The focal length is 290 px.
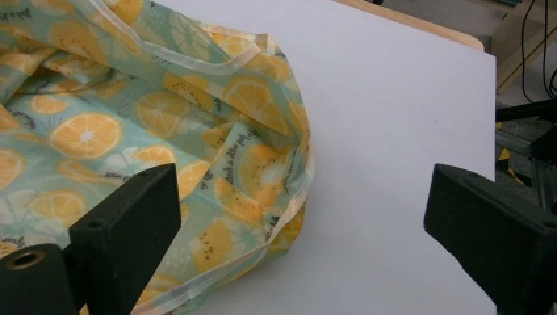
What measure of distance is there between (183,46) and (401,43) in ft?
0.909

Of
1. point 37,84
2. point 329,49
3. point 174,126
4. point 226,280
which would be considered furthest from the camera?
point 329,49

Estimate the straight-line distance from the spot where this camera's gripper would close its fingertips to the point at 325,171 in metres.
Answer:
0.123

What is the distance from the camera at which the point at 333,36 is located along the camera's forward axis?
0.347 meters

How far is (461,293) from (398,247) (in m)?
0.047

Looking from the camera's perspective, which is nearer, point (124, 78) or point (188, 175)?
point (188, 175)

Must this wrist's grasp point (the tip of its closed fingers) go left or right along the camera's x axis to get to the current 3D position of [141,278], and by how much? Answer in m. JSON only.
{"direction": "left", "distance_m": 0.044}

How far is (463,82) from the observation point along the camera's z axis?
0.320 m

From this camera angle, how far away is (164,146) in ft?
0.744

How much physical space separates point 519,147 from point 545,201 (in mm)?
236

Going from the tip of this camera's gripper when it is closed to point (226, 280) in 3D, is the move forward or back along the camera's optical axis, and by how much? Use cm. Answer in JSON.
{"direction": "forward", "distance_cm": 2.7}

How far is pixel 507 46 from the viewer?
50.86 inches

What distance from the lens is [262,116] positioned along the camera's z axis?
184 millimetres

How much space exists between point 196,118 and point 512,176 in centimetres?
123.1

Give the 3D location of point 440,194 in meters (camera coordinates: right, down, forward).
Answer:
(0.052, 0.012, 0.090)

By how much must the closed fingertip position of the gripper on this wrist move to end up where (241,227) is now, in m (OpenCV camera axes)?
(-0.029, 0.032, 0.045)

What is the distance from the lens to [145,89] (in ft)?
0.778

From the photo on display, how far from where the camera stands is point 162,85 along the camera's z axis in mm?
238

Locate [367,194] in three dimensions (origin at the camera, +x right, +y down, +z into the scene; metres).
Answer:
(0.070, 0.030, 0.224)

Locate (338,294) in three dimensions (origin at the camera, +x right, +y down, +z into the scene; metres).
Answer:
(0.038, 0.087, 0.180)

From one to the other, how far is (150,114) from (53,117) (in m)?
0.086

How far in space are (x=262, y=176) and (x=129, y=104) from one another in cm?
13.4

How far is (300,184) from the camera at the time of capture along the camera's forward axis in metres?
0.155

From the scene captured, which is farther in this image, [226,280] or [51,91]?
[51,91]

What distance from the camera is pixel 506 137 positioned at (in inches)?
44.89

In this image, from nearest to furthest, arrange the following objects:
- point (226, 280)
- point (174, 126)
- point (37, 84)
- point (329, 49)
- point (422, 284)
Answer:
point (226, 280), point (422, 284), point (174, 126), point (37, 84), point (329, 49)
